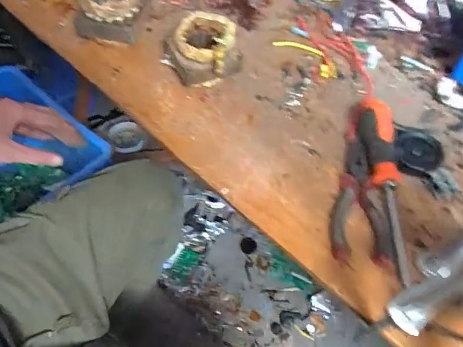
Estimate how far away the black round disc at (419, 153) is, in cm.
42.6
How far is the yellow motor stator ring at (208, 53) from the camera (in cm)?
46.9
